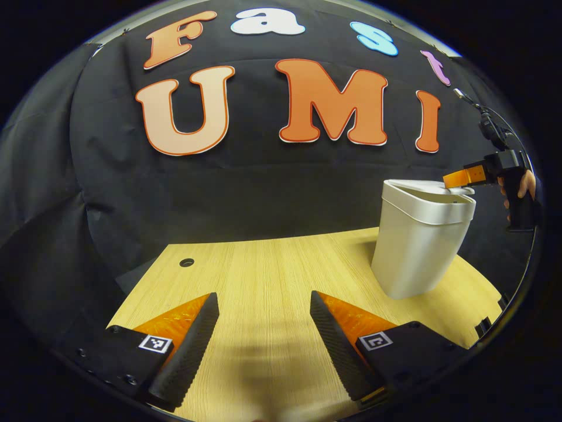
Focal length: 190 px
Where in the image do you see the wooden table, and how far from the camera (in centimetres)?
column 262, row 275, 50.1 cm

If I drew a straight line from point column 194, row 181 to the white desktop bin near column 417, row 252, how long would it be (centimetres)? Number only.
60.7

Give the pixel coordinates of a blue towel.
No blue towel in view.

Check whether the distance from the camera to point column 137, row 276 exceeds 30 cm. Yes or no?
Yes.

